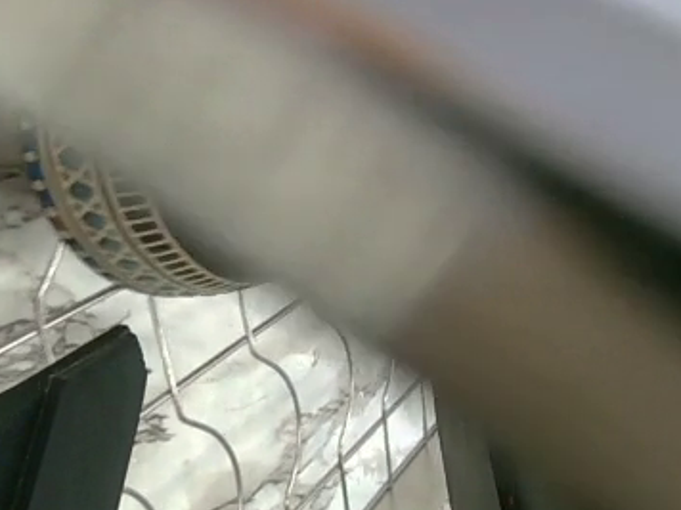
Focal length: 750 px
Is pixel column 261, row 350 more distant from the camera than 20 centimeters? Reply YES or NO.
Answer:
YES.
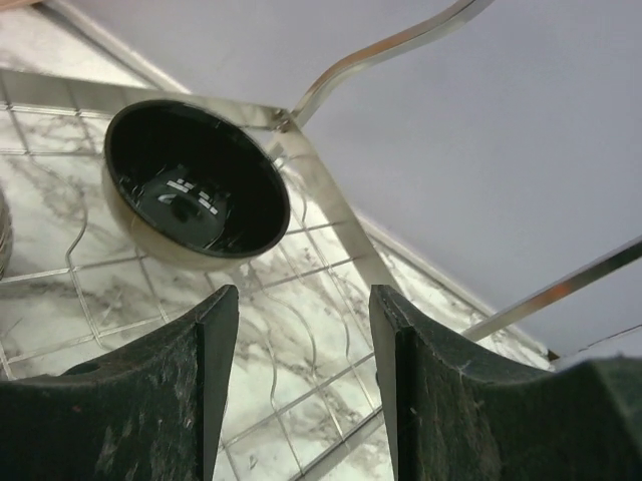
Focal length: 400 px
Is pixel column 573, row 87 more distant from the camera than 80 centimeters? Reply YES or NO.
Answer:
NO.
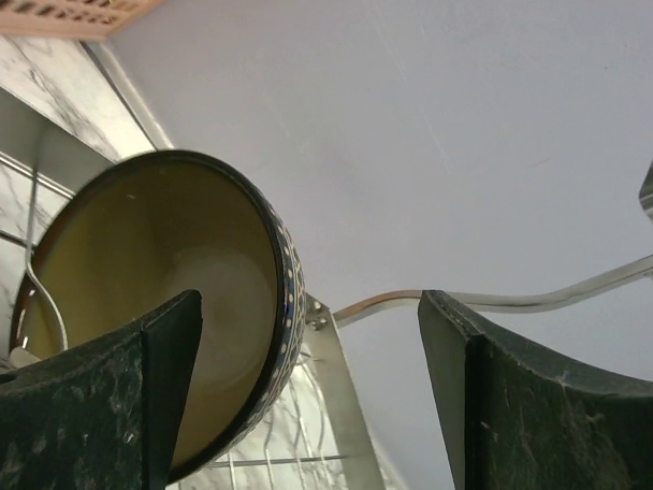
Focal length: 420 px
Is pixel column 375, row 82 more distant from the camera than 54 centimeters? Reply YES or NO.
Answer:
NO.
